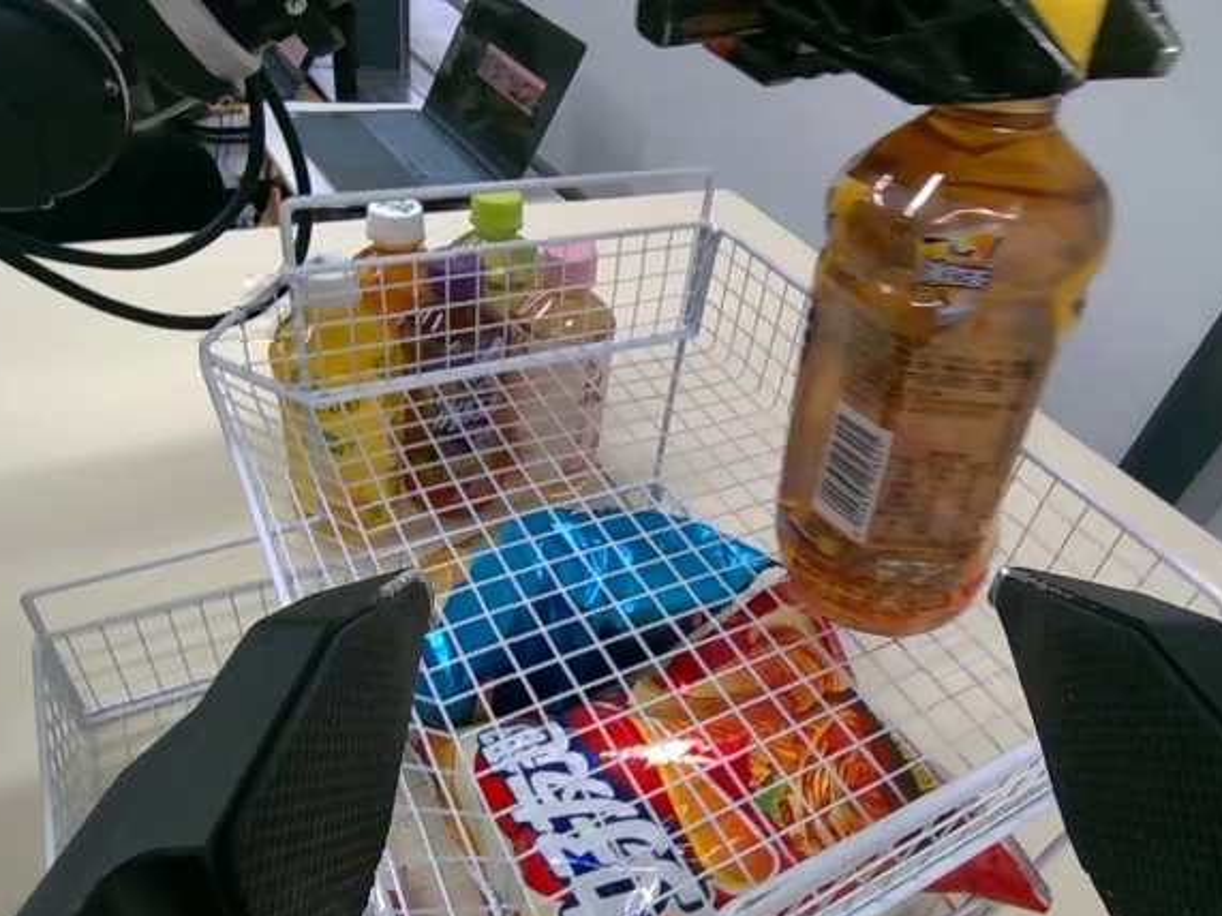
If the camera were centred on the yellow cap at column 495, row 212 and should pan to centre the brown bottle at column 966, row 245, which pan direction would be an error, left or right? Answer: Left.
To slide the pink cap at column 572, row 262 toward the brown bottle at column 966, row 245, which way do I push it, left or right, from the camera's view? Answer: Right.
Applying a synthetic depth-of-field filter focused right near the lens, which would lose less detail, the brown bottle at column 966, row 245 or the pink cap at column 572, row 262? Answer: The brown bottle.
